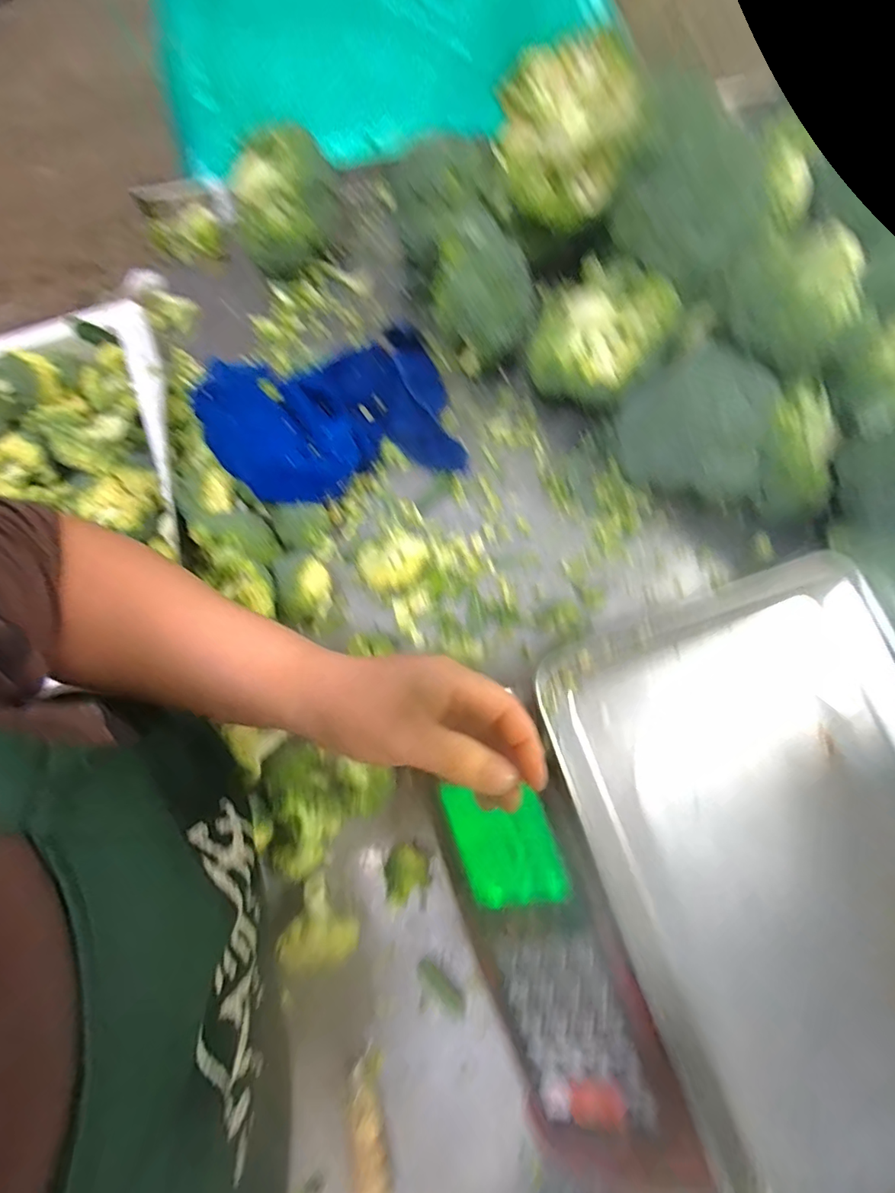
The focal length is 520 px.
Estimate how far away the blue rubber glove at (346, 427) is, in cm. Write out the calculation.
Endpoints: (205, 441), (447, 395)
Actual span ≈ 23.6 cm
Span in pixels = √((447 − 205)² + (441 − 395)²) = 246 px
Distance from the camera = focal length × actual span ÷ span in pixels = 520 × 23.6 ÷ 246 = 49.9 cm
